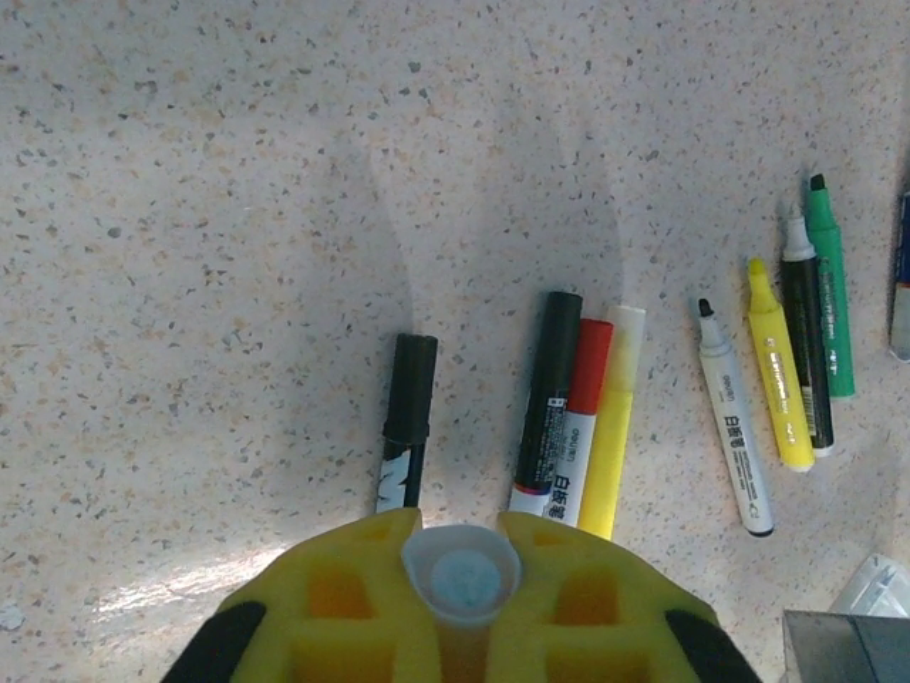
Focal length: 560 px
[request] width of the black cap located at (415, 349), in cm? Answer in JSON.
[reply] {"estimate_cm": 1.5}
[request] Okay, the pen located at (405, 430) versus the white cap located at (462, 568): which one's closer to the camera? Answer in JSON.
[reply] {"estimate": "white cap"}
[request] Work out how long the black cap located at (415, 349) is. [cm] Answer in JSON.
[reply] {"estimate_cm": 3.8}
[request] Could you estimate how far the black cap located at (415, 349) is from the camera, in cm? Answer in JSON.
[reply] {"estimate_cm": 19.6}
